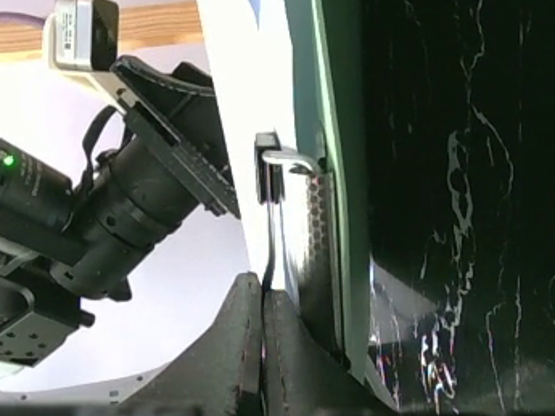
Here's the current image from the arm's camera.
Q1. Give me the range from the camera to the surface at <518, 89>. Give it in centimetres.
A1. Around 20.6 centimetres.

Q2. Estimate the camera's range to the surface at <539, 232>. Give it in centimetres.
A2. Around 20.4 centimetres.

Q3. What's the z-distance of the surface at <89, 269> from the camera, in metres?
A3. Roughly 0.377 metres.

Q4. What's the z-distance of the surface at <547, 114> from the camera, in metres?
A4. 0.190 metres from the camera.

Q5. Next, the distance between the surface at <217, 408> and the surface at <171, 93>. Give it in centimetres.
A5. It's about 26.3 centimetres.

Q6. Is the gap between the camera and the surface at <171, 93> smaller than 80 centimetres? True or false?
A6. True

